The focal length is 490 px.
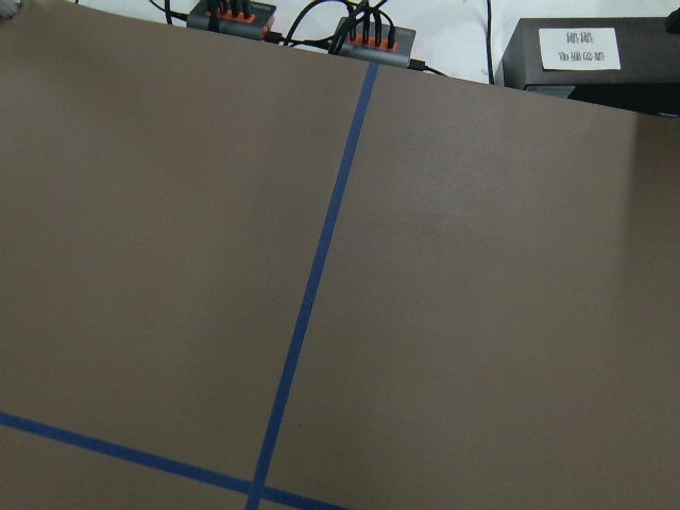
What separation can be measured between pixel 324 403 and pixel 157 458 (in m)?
0.143

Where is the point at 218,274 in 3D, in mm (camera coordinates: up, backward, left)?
(-19, -435, 109)

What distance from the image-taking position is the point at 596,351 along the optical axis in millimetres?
409

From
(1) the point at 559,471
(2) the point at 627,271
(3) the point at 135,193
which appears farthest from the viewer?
(3) the point at 135,193

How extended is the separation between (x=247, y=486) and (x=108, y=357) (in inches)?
6.30

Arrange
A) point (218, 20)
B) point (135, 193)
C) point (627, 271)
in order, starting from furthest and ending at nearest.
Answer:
point (218, 20) > point (135, 193) > point (627, 271)

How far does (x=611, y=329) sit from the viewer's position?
0.412 m

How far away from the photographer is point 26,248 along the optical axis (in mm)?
447

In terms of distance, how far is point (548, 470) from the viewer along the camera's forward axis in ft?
1.278

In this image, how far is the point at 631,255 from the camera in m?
0.426

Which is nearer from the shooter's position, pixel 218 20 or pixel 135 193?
pixel 135 193

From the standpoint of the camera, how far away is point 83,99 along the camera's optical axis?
0.479m

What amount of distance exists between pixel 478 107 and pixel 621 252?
0.594 ft

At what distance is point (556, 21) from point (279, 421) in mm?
487

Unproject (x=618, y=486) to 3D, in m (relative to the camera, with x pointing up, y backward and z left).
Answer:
(-0.183, -0.385, -0.218)

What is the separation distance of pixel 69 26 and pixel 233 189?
9.92 inches

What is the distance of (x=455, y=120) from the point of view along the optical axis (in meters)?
0.460

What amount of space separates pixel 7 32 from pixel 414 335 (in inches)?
19.98

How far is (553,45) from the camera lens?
511 mm

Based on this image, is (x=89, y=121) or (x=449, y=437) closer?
(x=449, y=437)

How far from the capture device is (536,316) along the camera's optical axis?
417mm

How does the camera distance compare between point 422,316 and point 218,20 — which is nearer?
point 422,316

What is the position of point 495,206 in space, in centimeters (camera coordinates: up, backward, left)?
(4.2, -44.0, -13.8)
